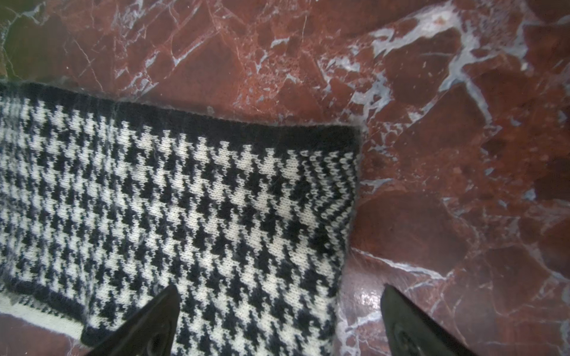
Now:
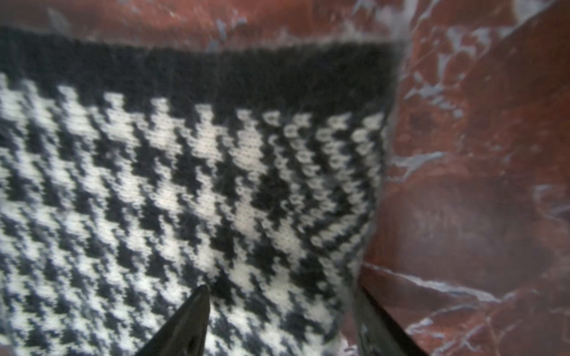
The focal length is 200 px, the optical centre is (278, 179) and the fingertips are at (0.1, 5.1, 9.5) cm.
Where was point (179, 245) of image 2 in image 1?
[239, 228]
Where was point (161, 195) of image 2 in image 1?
[235, 195]
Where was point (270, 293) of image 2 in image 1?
[295, 258]
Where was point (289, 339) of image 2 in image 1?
[306, 295]
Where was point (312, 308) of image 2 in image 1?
[321, 265]
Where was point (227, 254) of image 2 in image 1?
[270, 233]
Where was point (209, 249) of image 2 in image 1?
[258, 230]
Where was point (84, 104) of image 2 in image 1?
[208, 145]
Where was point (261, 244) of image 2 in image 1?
[293, 221]
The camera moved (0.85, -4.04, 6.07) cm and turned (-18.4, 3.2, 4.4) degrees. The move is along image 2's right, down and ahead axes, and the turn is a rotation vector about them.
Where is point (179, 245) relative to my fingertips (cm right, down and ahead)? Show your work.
Match in image 1: (239, 228)
Lens distortion: small
Corrected for the turn = (239, 228) rotated by (18.4, -3.2, -4.4) degrees = (230, 166)
Shift in y = 166 - 245 = -79 px
Pixels from centre = 166 - 179 = -13 px
Depth = (focal length · move down - pixels from centre · move ahead) / shift = (200 · (-4.04) - (-13) · 6.07) / (-79) = (-808 - (-78.91)) / (-79) = -729.09 / (-79) = 9.2 cm
Right of the camera = (x - centre x) · depth / focal length = (179 - 278) · 9.2 / 200 = -4.6 cm
Down from the camera = (y - centre y) · depth / focal length = (245 - 179) · 9.2 / 200 = 3.0 cm
From the fingertips = (right, down, depth) - fingertips = (-4.6, 3.0, 9.2) - (0.1, 5.1, 9.5) = (-4.7, -2.1, -0.3) cm
Would closing now pinch that exact spot? no
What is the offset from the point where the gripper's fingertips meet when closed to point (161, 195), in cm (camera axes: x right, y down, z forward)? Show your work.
Match in image 1: (235, 195)
Lens distortion: small
Corrected for the turn = (235, 195) rotated by (18.4, -3.2, -4.4) degrees = (221, 133)
Shift in y = 133 - 195 = -62 px
Pixels from centre = 133 - 179 = -46 px
Depth = (focal length · move down - pixels from centre · move ahead) / shift = (200 · (-4.04) - (-46) · 6.07) / (-62) = (-808 - (-279.22)) / (-62) = -528.78 / (-62) = 8.5 cm
Right of the camera = (x - centre x) · depth / focal length = (161 - 278) · 8.5 / 200 = -5.0 cm
Down from the camera = (y - centre y) · depth / focal length = (195 - 179) · 8.5 / 200 = 0.7 cm
From the fingertips = (right, down, depth) - fingertips = (-5.0, 0.7, 8.5) - (0.1, 5.1, 9.5) = (-5.1, -4.4, -1.0) cm
Would closing now pinch that exact spot? no
